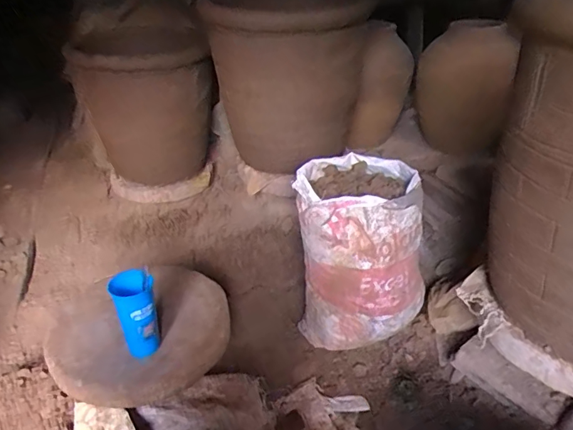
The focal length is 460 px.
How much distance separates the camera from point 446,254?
4.330ft

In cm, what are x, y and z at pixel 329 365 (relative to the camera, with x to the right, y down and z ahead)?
(10.0, 35.1, 106.8)

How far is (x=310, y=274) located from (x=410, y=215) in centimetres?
27.0

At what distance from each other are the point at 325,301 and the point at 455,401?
13.43 inches

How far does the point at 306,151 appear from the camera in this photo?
4.683ft

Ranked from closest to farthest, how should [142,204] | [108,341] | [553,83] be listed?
[553,83]
[108,341]
[142,204]

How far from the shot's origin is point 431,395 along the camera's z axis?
98.3cm

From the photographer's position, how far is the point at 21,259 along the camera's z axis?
4.744ft

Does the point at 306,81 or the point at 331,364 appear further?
the point at 306,81

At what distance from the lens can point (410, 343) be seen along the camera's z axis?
110.6 centimetres

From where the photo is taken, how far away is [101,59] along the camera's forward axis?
1191mm

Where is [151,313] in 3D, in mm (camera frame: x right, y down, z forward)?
(-237, 172, 805)

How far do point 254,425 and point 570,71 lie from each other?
80.9 centimetres

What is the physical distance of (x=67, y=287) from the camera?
134.5 centimetres

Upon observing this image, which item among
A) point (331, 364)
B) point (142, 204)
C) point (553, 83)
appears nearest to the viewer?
point (553, 83)

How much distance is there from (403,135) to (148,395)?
158.2cm

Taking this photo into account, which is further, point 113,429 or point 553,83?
point 113,429

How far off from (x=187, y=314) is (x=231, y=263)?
379 mm

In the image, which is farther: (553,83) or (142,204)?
(142,204)

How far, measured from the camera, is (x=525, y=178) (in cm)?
67.4

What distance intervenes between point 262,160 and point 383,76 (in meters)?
0.50

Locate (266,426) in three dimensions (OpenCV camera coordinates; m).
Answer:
(-0.041, 0.428, 0.926)

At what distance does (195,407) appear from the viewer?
905 millimetres
